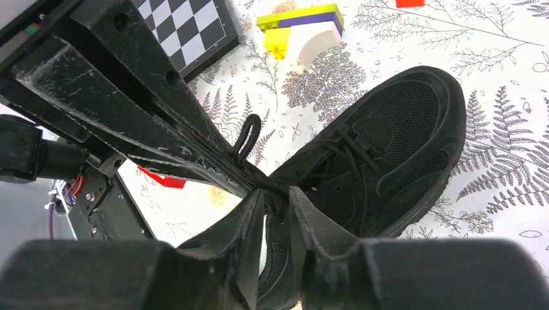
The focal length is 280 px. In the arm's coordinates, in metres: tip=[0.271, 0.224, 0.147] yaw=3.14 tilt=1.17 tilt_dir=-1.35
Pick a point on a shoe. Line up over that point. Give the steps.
Shoe: pixel (370, 170)
Going straight down, the gripper lands at: (344, 207)
Offset right in the image ≈ 0.038 m
Offset up in the image ≈ 0.020 m
Image right, in the arm's axes = (cos(yaw), sin(yaw)) = (cos(3.14), sin(3.14)) = (-1.000, 0.002)
Image up, in the arm's axes = (-sin(yaw), cos(yaw)) = (-0.002, -1.000)
Move = offset right * image right + offset up * image up = 0.038 * (-1.000, 0.002) + 0.020 * (-0.002, -1.000) = (-0.038, -0.020) m
Goal = tip + move = (0.271, 0.224) + (-0.038, -0.020) = (0.233, 0.204) m
Distance to move = sqrt((-0.038)^2 + (-0.020)^2) = 0.043 m
Lined up already (within 0.02 m)? 0.043 >= 0.02, so no
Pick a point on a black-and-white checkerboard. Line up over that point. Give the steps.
Black-and-white checkerboard: pixel (189, 24)
Going straight down, the gripper lands at: (344, 207)
Offset right in the image ≈ -0.200 m
Offset up in the image ≈ 0.267 m
Image right, in the arm's axes = (cos(yaw), sin(yaw)) = (cos(3.14), sin(3.14)) = (-1.000, 0.002)
Image up, in the arm's axes = (-sin(yaw), cos(yaw)) = (-0.002, -1.000)
Move = offset right * image right + offset up * image up = -0.200 * (-1.000, 0.002) + 0.267 * (-0.002, -1.000) = (0.199, -0.267) m
Goal = tip + move = (0.271, 0.224) + (0.199, -0.267) = (0.470, -0.043) m
Distance to move = sqrt(0.199^2 + (-0.267)^2) = 0.333 m
Lined up already (within 0.02 m)? 0.333 >= 0.02, so no
